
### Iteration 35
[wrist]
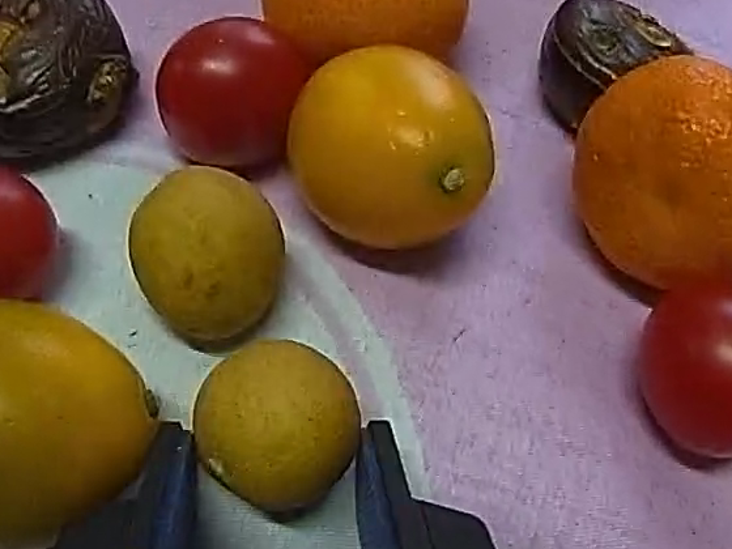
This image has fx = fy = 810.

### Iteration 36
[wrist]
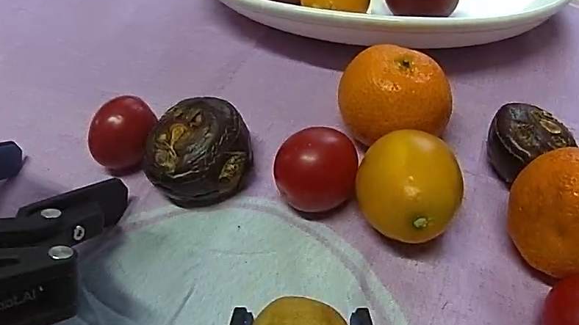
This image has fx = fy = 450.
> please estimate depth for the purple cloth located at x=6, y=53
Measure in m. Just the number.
0.271
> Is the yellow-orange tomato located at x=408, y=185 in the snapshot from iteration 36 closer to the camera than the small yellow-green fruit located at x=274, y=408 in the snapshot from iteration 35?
no
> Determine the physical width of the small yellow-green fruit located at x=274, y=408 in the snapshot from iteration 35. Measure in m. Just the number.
0.025
